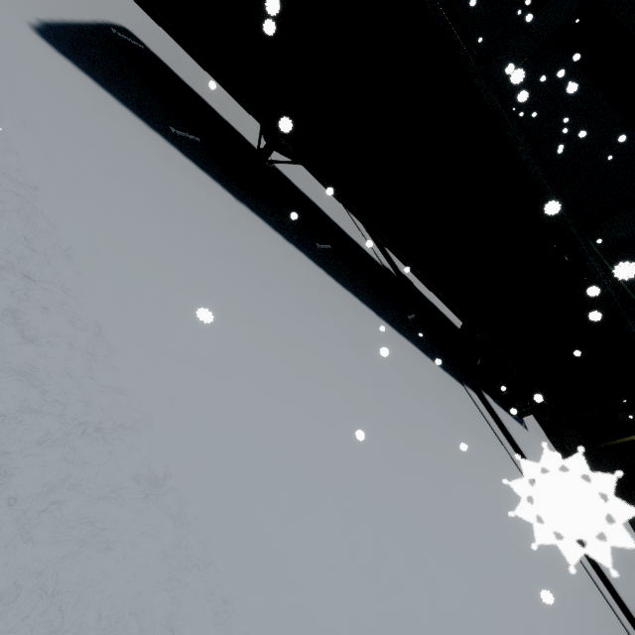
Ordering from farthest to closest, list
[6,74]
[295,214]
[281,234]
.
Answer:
1. [281,234]
2. [295,214]
3. [6,74]

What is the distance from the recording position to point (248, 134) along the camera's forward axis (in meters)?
8.14

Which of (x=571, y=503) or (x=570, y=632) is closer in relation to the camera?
(x=571, y=503)

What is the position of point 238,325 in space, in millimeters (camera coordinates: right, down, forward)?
(-1090, 117, 4387)

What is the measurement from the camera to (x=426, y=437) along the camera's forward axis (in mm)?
6379

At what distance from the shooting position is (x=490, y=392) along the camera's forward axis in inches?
382

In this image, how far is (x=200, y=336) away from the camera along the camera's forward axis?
3846 millimetres

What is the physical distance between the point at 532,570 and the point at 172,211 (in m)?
9.64

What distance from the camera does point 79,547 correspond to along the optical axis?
6.99ft

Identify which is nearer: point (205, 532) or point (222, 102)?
point (205, 532)

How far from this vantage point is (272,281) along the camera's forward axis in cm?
549

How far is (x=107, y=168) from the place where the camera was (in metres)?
4.21

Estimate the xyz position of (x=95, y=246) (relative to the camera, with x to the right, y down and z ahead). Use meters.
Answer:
(-2.45, -0.78, 3.51)

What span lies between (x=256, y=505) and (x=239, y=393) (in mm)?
1201

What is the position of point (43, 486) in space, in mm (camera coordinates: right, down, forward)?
(-1875, 1156, 2170)

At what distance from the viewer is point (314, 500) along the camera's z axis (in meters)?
3.76

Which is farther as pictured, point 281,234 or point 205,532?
point 281,234

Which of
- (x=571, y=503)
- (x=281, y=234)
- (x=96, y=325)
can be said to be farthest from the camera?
(x=281, y=234)

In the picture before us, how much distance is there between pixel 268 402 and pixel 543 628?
6744 mm

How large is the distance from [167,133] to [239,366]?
451 cm

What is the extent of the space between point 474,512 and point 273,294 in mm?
5722

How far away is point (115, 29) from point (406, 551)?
10.5m

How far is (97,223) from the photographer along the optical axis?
3672 mm
